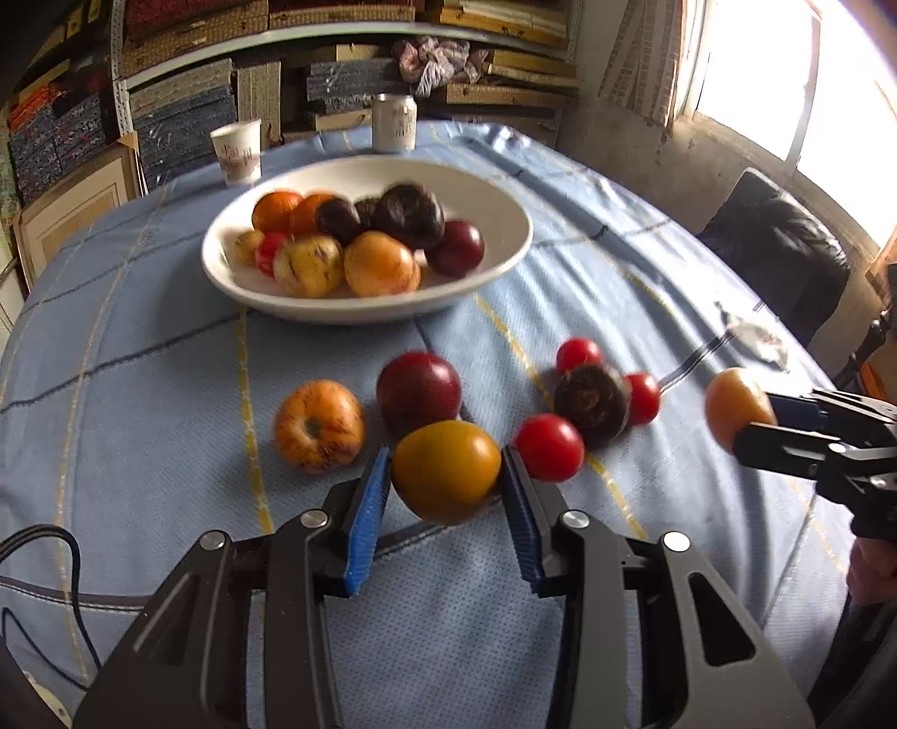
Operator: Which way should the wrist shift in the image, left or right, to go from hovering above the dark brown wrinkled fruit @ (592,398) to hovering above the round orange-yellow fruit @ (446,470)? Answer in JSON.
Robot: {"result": "left"}
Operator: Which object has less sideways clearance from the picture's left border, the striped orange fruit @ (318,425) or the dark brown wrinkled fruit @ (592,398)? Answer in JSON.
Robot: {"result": "the striped orange fruit"}
